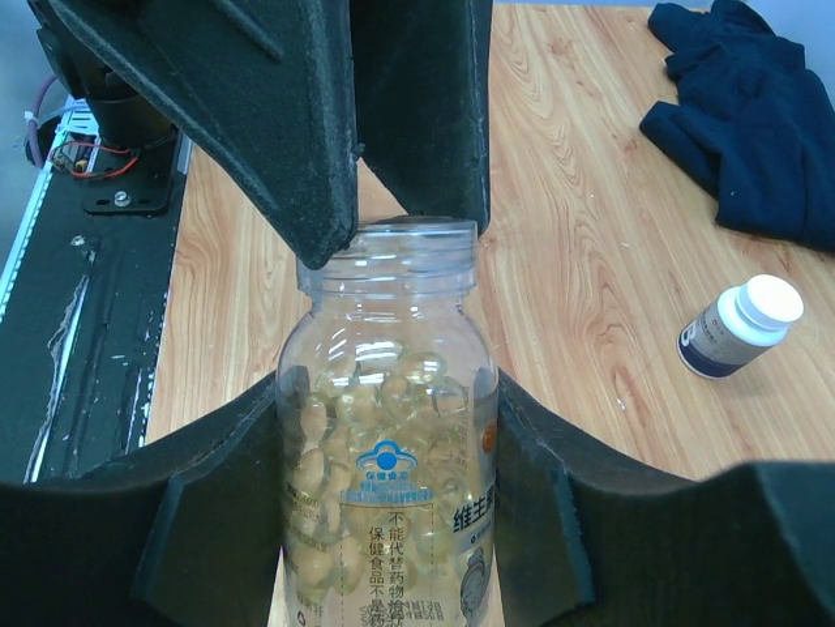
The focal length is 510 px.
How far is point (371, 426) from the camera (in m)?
0.10
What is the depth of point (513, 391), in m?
0.12
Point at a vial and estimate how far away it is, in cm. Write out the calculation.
Pixel: (749, 319)
Edge pixels: (683, 361), (795, 289)
Size in pixels = √((795 - 683)² + (361 - 289)²) = 133 px
Actual size ≈ 9.6 cm
Distance from the camera = focal length × actual size / size in pixels = 510 × 9.6 / 133 = 36.8 cm
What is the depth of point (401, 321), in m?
0.10
